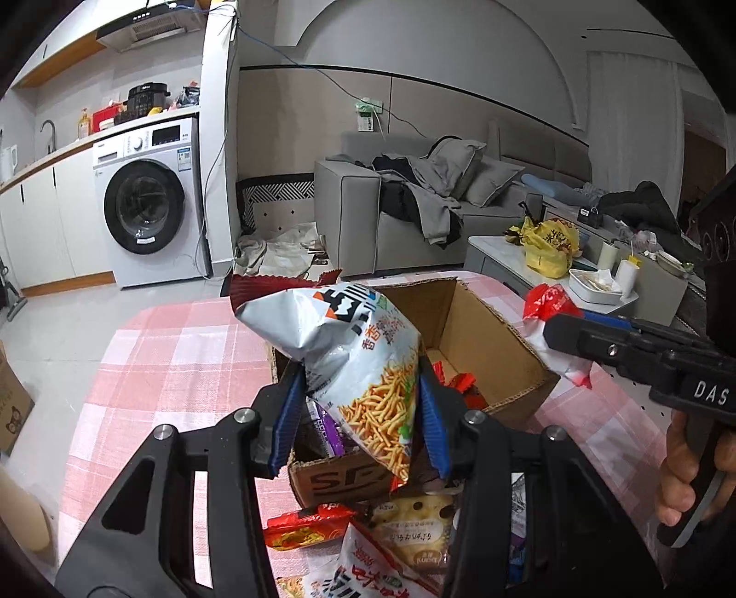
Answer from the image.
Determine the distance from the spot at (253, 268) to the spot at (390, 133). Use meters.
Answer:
1.678 meters
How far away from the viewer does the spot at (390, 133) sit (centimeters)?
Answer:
230.1 centimeters
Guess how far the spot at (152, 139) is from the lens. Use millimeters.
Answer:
1272 millimeters
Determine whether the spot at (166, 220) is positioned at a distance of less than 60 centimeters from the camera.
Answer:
no
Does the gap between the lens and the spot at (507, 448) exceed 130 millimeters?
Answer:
no
